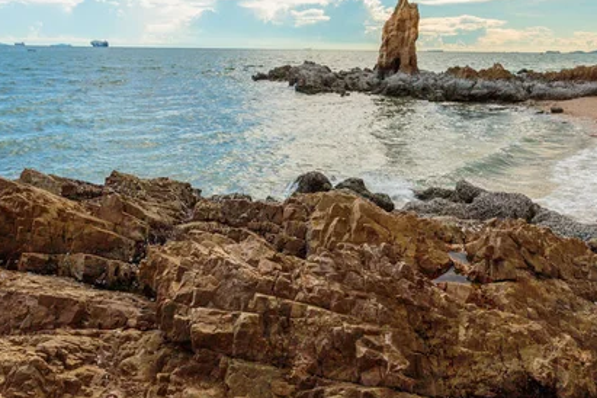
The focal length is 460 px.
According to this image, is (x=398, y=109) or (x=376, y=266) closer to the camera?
(x=376, y=266)

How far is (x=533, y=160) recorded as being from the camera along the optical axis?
885 inches

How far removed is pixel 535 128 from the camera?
31.4 m

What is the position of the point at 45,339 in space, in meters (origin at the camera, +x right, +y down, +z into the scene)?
(-2.52, 1.40, 4.82)

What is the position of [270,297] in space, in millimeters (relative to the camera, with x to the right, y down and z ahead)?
(-286, 1038, 4970)

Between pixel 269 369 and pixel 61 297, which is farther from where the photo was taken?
pixel 61 297

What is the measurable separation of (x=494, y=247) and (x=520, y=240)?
17.6 inches

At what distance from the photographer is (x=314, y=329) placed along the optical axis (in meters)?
4.67

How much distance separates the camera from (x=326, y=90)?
57.8 metres

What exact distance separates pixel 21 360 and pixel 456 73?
67524 mm

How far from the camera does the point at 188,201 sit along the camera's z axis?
1080 cm

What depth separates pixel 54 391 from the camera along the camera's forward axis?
427 centimetres

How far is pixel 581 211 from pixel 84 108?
119ft

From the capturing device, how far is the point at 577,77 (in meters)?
57.0

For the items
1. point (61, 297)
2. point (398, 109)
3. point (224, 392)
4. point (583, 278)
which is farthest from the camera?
point (398, 109)

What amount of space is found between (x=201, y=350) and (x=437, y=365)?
2378 mm

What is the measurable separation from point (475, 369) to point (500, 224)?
196 inches

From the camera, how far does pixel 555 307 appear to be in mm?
6008

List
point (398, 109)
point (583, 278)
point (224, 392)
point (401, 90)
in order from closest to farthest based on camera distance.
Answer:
point (224, 392) < point (583, 278) < point (398, 109) < point (401, 90)

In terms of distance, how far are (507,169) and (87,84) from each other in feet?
173

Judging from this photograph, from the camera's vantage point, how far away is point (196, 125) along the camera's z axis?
32284mm

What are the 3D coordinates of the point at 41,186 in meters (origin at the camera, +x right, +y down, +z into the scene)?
(-4.79, -0.24, 8.91)

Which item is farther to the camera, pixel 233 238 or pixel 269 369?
pixel 233 238
